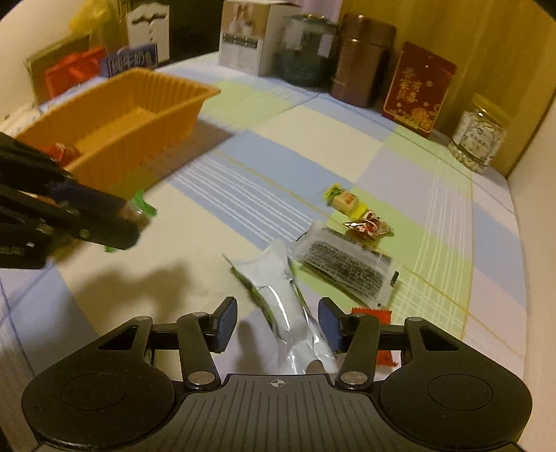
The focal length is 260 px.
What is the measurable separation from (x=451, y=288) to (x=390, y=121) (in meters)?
0.36

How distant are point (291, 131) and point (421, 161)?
0.704 feet

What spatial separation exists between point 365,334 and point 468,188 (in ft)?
1.34

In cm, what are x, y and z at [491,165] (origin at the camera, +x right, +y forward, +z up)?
(49.1, 42.4, 17.3)

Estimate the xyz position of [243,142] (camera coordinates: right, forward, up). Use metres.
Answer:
(-0.043, 0.314, 0.127)

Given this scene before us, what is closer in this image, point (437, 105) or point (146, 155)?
point (146, 155)

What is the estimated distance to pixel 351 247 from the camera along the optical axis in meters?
0.20

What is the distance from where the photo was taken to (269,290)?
0.18m

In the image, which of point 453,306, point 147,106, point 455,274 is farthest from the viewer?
point 147,106

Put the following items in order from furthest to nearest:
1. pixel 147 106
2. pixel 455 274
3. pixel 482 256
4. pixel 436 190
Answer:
pixel 147 106 > pixel 436 190 > pixel 482 256 > pixel 455 274

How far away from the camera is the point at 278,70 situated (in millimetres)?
505

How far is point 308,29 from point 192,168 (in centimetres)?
39.8

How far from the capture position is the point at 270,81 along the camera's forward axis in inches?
18.99

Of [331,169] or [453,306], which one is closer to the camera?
[453,306]

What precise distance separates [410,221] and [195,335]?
260mm

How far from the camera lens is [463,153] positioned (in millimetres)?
383

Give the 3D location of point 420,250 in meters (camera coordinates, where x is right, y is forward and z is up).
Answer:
(0.146, 0.238, -0.009)

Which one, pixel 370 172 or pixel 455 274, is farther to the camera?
pixel 370 172

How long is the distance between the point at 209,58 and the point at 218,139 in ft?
1.50

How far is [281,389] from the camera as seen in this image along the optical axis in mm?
54

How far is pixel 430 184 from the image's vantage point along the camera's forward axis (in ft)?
1.05

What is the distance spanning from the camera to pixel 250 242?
0.711 feet

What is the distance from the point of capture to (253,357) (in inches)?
6.21
